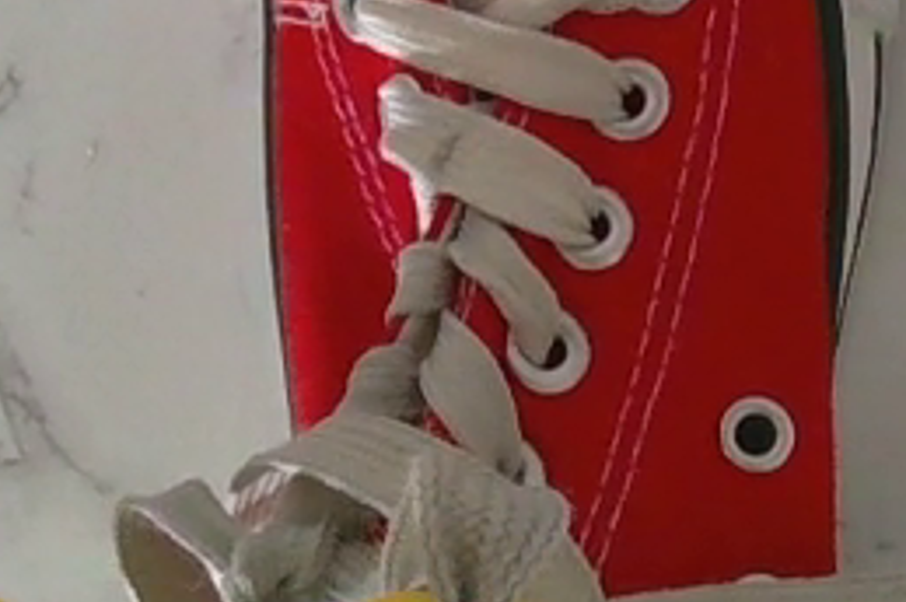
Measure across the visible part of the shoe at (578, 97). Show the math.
Real size ~ 8.4 cm
Endpoints: (272, 64), (873, 129)
Size in the image = sqrt((873 - 272)**2 + (129 - 64)**2) = 605 px
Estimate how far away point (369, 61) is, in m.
0.186
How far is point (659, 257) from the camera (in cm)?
15.8
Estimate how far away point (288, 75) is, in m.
0.198
